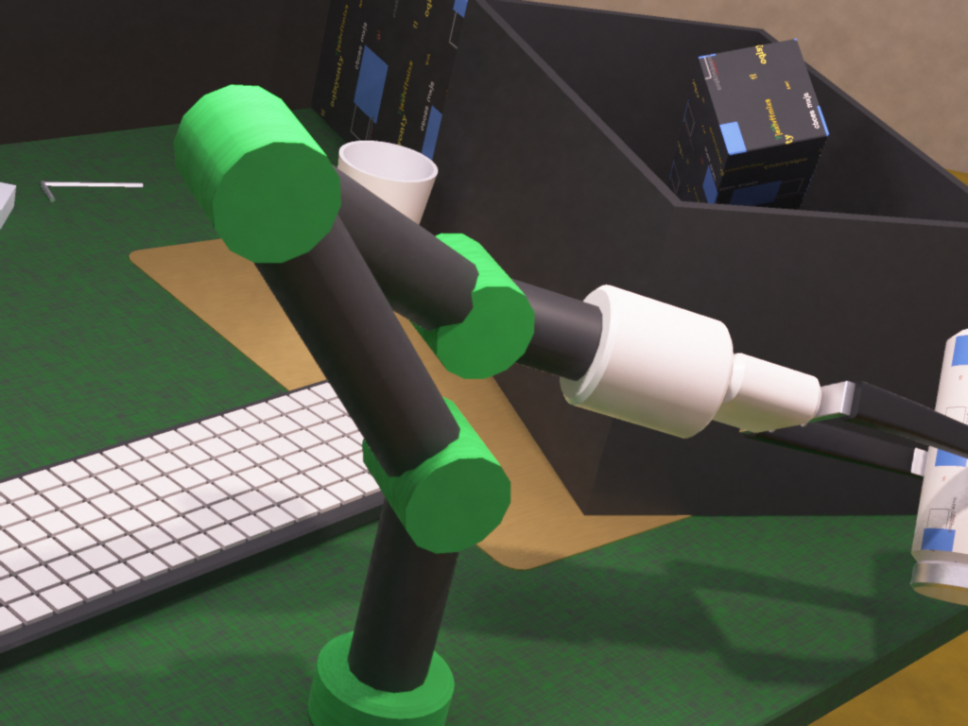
**Give me the depth of the keyboard seen at column 174, row 514.
a. 1.03 metres
b. 3.01 metres
c. 1.76 metres**
a. 1.03 metres

**More than 3 metres between the camera and the box seen at column 750, row 129?
a. Yes
b. No**
b. No

**In this picture, how far from the camera is the surface at column 352, row 137?
a. 1.64 metres
b. 0.78 metres
c. 3.43 metres**
a. 1.64 metres

**How far is it from the hex key seen at column 85, row 184 over to the box seen at column 750, row 129?
a. 0.56 metres
b. 0.36 metres
c. 0.24 metres
d. 0.87 metres**
a. 0.56 metres

